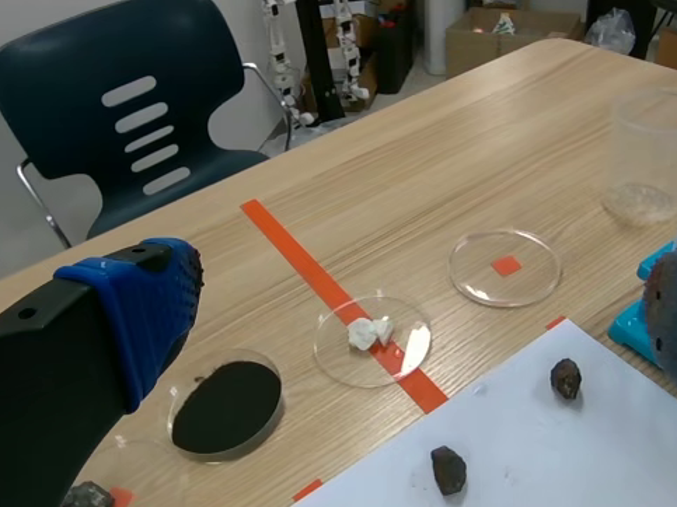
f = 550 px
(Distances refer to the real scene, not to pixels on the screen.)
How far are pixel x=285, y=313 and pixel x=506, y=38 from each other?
1883 millimeters
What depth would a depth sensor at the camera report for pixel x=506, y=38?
2006 millimeters
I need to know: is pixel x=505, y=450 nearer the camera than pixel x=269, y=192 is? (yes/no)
yes
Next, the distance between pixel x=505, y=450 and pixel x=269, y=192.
365 millimeters
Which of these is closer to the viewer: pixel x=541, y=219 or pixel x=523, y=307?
pixel x=523, y=307
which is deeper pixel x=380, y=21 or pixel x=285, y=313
pixel x=380, y=21
